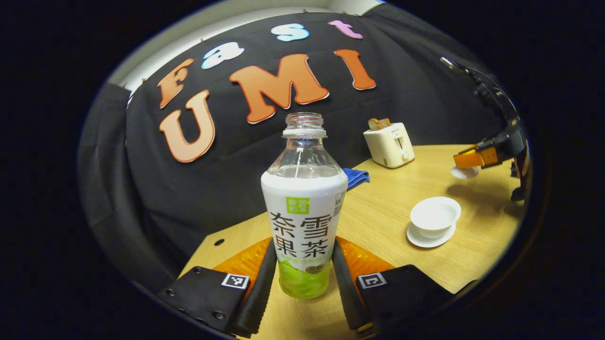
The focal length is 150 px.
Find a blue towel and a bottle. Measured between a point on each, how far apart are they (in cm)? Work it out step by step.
Blue towel: at (358, 176), depth ≈ 54.3 cm
Bottle: at (303, 181), depth ≈ 8.3 cm
Gap across the image ≈ 20.8 cm
Depth gap = 54.3 − 8.3 = 46.0 cm
Straight-line distance = √(gap across the image² + depth gap²) = √(20.8² + 46.0²) = 50.5 cm
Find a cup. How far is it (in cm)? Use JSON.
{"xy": [427, 213], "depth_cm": 17.4}
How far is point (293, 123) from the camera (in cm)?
9.3
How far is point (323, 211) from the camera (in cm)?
8.7
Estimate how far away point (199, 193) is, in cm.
58.6
